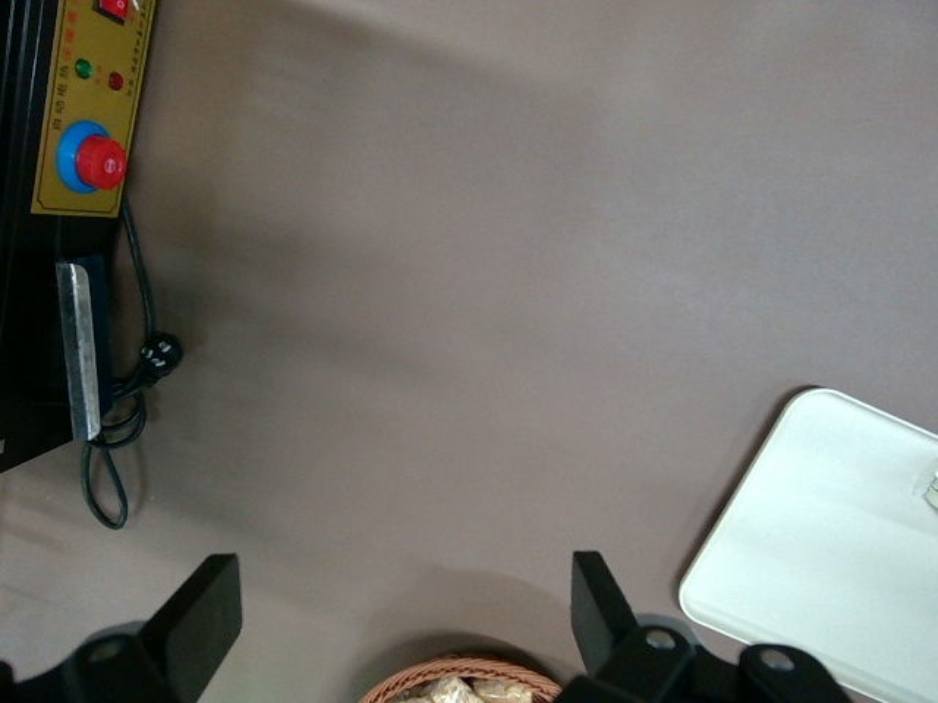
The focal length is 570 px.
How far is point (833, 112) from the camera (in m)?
0.462
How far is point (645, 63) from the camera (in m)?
0.461
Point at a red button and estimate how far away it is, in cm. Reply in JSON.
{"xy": [97, 160], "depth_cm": 43.3}
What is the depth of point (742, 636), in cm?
56.8
